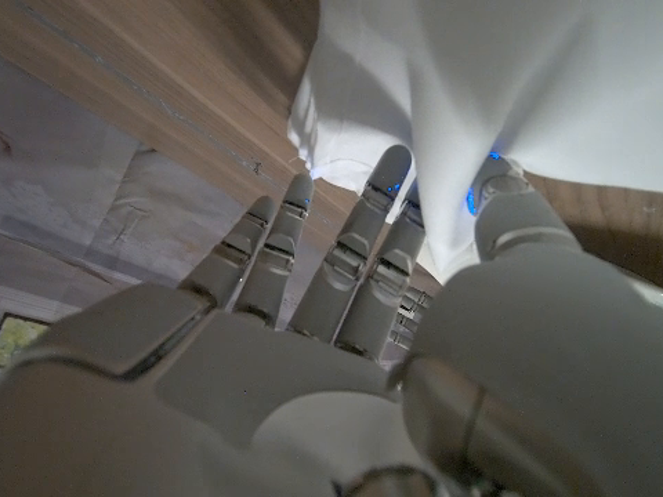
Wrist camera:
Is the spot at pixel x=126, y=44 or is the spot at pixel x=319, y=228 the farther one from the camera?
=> Farther: the spot at pixel x=319, y=228
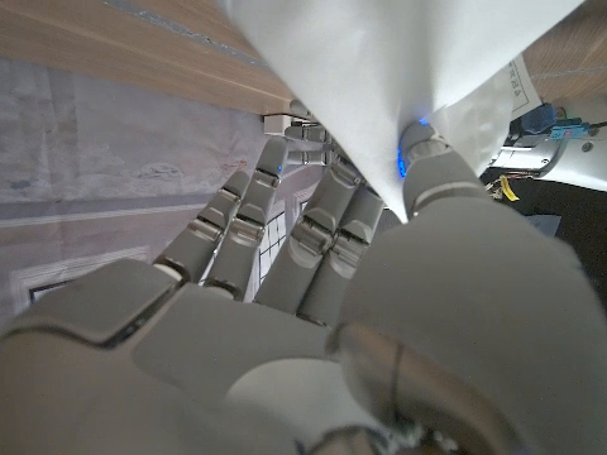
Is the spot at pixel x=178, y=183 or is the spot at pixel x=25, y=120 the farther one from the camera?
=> Farther: the spot at pixel x=178, y=183
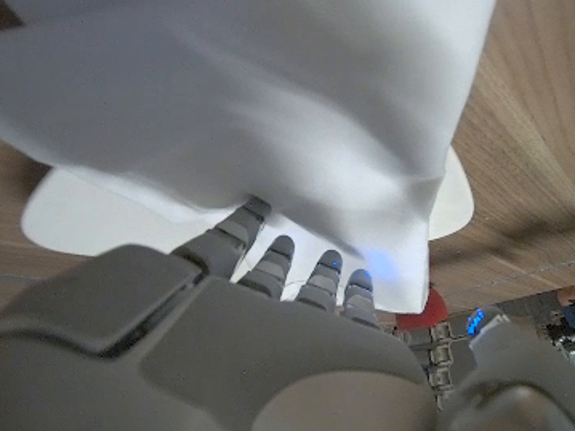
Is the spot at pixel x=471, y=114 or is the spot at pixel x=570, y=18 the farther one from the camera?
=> Farther: the spot at pixel x=471, y=114
